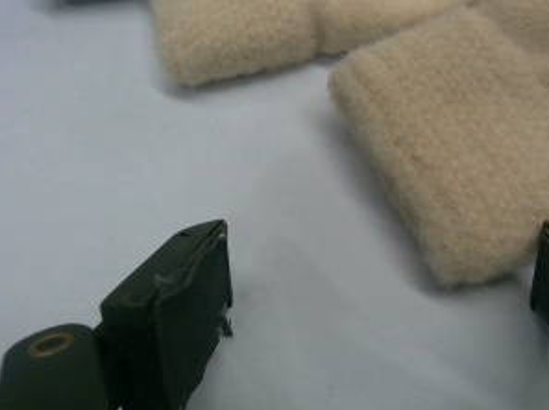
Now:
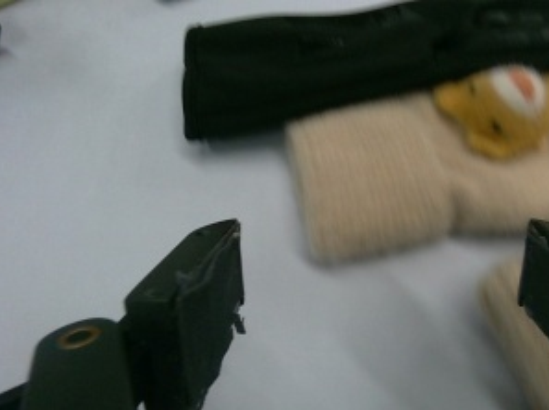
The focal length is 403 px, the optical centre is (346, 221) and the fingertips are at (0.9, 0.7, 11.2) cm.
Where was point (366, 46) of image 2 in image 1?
out of view
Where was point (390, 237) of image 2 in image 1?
[247, 53]
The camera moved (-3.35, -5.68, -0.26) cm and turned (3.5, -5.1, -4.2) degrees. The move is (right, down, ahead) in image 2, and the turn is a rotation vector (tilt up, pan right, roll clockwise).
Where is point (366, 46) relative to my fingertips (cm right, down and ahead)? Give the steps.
In image 1: out of view, so can't triangulate
Depth ~ 19.2 cm
Right of the camera = (x - centre x) * depth / focal length = (366 - 346) * 19.2 / 403 = 1.0 cm
Down from the camera = (y - centre y) * depth / focal length = (46 - 221) * 19.2 / 403 = -8.3 cm
Offset = (right, down, depth) - fingertips = (1.0, -8.3, 19.2) - (0.9, 0.7, 11.2) = (0.1, -9.0, 8.0) cm
Between the fingers? no
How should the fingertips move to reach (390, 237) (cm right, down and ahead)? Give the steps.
In image 1: (247, 53)
Lens distortion: small
Without the rotation = (247, 53) rotated by (-3.5, 5.1, 4.2) degrees = (297, 78)
Disparity in y = 78 - 237 = -159 px
Pixels from centre = 78 - 221 = -143 px
Depth = (focal length * move down - pixels from centre * move ahead) / disparity = (403 * (-5.68) - (-143) * (-0.26)) / (-159) = (-2289.04 - 37.18) / (-159) = -2326.22 / (-159) = 14.6 cm
Right of the camera = (x - centre x) * depth / focal length = (390 - 346) * 14.6 / 403 = 1.6 cm
Down from the camera = (y - centre y) * depth / focal length = (237 - 221) * 14.6 / 403 = 0.6 cm
Offset = (right, down, depth) - fingertips = (1.6, 0.6, 14.6) - (0.9, 0.7, 11.2) = (0.7, -0.1, 3.4) cm
Between the fingers? no
